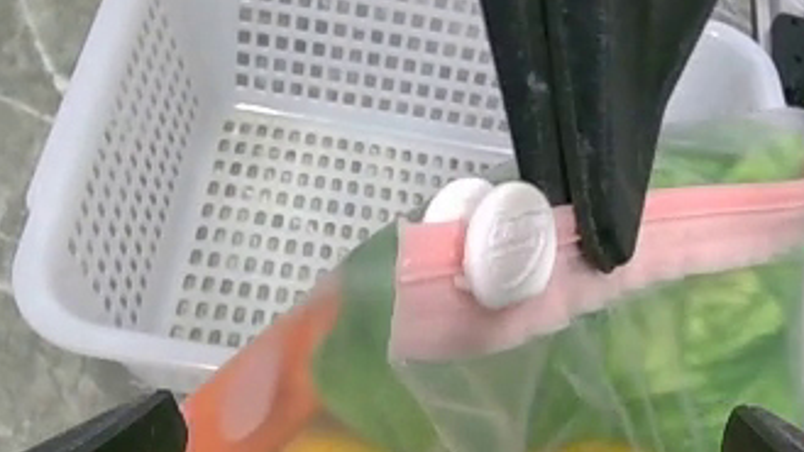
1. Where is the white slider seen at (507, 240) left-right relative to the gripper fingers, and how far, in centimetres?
It's 0.8 cm right.
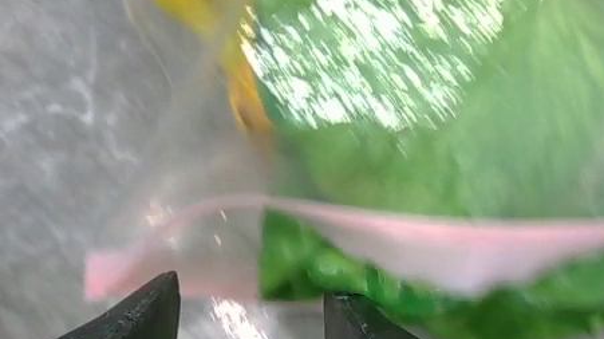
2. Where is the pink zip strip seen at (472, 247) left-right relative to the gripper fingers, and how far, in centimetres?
It's 5.1 cm right.
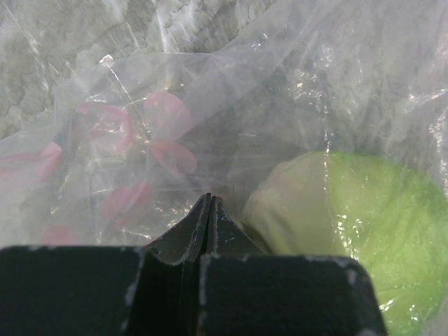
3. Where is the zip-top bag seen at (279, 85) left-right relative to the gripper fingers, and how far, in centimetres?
It's 3.7 cm right.
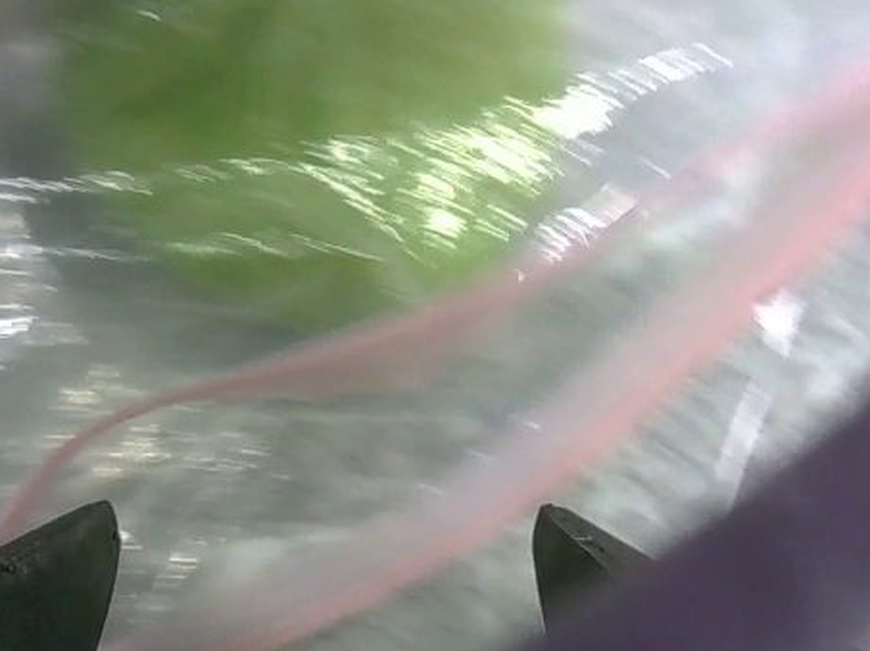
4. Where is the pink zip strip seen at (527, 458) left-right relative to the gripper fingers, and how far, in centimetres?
It's 5.3 cm right.
